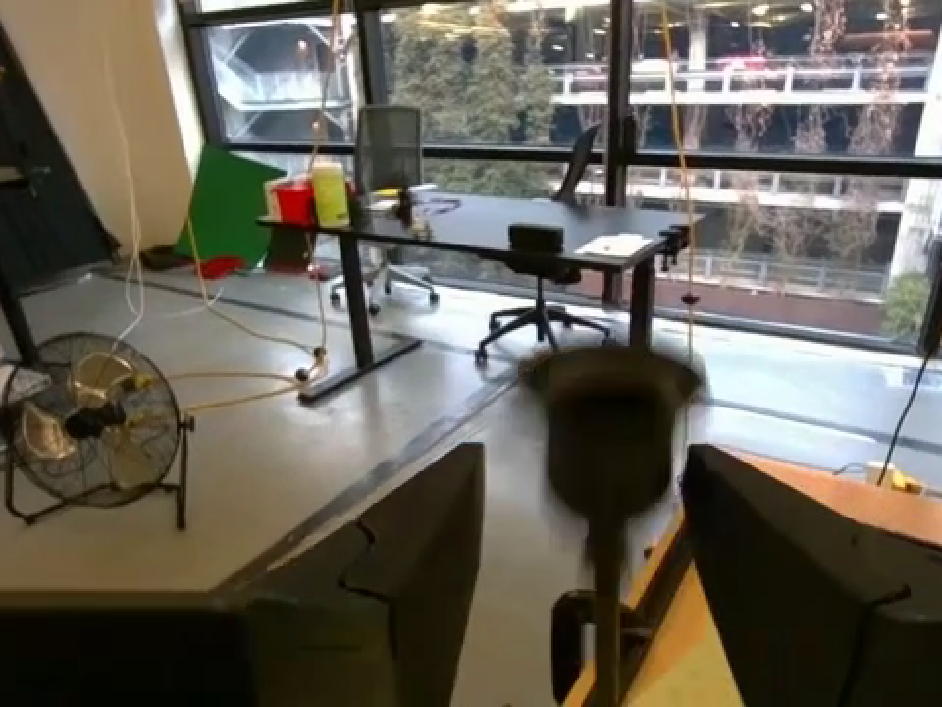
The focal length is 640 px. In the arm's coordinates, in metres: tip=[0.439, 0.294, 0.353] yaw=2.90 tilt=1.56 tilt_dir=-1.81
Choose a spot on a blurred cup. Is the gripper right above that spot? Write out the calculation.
Blurred cup: at (617, 415)
Going straight down, the gripper lands at: (582, 470)
Offset right in the picture ≈ 0.005 m
Offset up in the picture ≈ -0.004 m
Picture right, in the arm's axes = (cos(yaw), sin(yaw)) = (cos(2.90), sin(2.90)) = (-0.971, 0.239)
Picture up, in the arm's axes = (-sin(yaw), cos(yaw)) = (-0.239, -0.971)
Move = offset right × picture right + offset up × picture up = 0.005 × (-0.971, 0.239) + (-0.004) × (-0.239, -0.971) = (-0.004, 0.005) m
Goal = tip + move = (0.439, 0.294) + (-0.004, 0.005) = (0.435, 0.299) m
Distance to move = √((-0.004)² + 0.005²) = 0.006 m
Lined up (within 0.02 m)? 0.006 < 0.02, so yes
